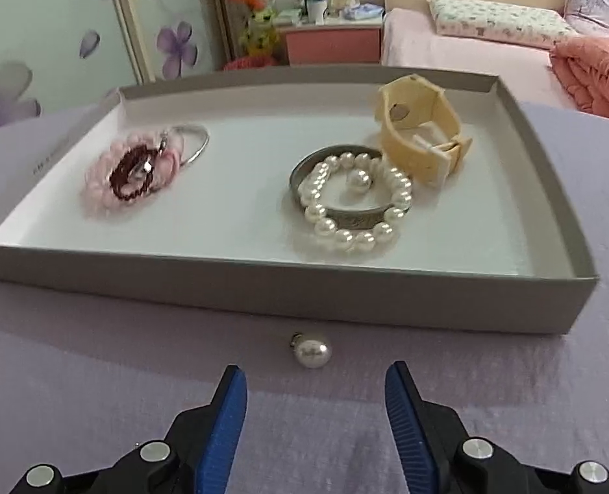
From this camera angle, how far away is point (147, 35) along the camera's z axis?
1.36m

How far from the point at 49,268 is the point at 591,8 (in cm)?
222.4

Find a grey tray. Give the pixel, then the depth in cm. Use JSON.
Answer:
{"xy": [253, 300], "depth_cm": 15.5}

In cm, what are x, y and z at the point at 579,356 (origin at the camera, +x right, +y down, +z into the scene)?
(11.1, 4.3, 13.0)

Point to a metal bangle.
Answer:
[357,206]

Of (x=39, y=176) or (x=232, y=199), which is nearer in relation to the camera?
(x=232, y=199)

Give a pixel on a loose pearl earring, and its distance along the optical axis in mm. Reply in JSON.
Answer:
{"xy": [313, 353], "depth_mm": 141}

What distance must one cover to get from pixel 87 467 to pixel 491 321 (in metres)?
0.17

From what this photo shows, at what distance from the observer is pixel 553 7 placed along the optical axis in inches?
57.50

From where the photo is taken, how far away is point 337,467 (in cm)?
11.6

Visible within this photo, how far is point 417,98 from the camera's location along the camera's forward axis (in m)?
0.24

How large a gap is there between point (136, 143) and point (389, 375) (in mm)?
249

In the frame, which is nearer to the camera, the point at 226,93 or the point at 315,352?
the point at 315,352

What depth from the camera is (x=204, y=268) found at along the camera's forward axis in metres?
0.14

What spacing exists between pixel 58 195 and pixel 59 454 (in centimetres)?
20.1

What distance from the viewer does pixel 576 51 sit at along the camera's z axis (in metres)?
0.93

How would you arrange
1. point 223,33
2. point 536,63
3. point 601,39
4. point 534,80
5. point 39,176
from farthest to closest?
point 223,33, point 536,63, point 534,80, point 601,39, point 39,176

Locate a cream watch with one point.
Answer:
(419, 128)

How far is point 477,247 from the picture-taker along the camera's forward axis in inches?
6.99

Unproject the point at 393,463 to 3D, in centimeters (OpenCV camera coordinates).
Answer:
(2.9, 7.0, 11.5)

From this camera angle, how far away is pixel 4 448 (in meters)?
0.12
